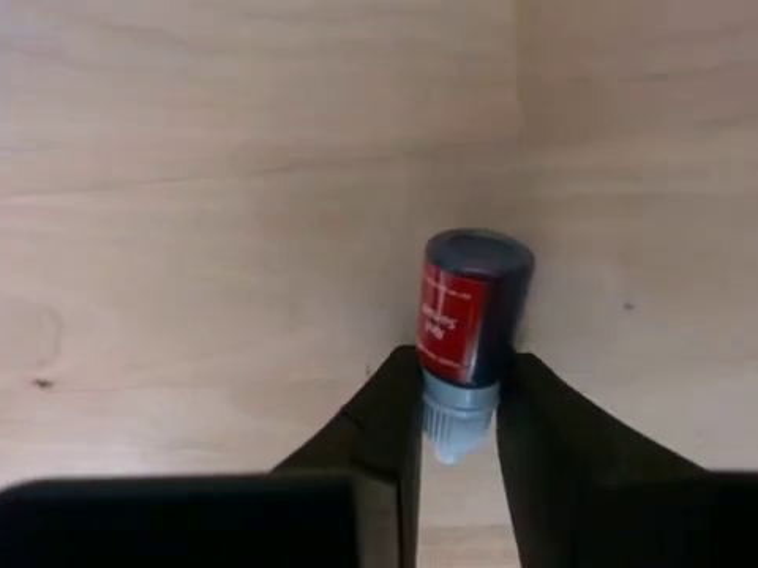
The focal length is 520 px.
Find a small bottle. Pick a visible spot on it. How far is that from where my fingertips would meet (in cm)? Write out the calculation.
Where the fingertips would meet: pixel (462, 367), depth ~ 10.9 cm
Small bottle: pixel (480, 265), depth ~ 8.1 cm
Ahead = object depth - fingertip depth = 8.1 - 10.9 = -2.8 cm
Right of the fingertips ~ 0.0 cm
Down from the fingertips ~ -2.1 cm
Total distance = sqrt(ahead**2 + right**2 + down**2) = sqrt((-2.8)**2 + 0.0**2 + (-2.1)**2) = 3.5 cm
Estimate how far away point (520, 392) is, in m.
0.083
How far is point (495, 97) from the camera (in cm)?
8.1
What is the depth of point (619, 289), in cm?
9.2
